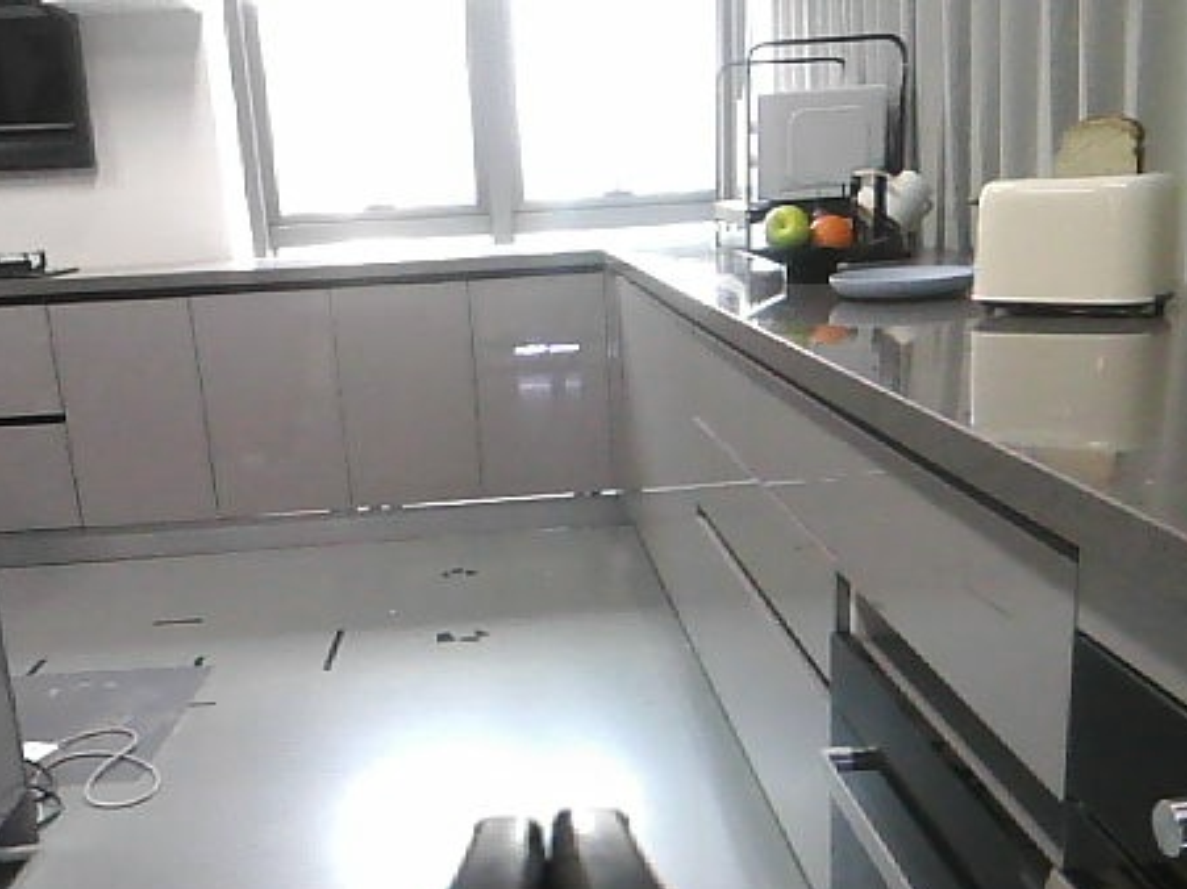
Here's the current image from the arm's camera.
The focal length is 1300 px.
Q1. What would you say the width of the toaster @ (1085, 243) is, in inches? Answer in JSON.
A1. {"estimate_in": 5.9}

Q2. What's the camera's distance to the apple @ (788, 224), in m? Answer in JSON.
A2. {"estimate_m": 2.222}

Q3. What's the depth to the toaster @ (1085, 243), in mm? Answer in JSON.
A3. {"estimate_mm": 1516}

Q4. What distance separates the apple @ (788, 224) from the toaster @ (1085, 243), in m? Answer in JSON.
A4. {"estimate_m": 0.766}

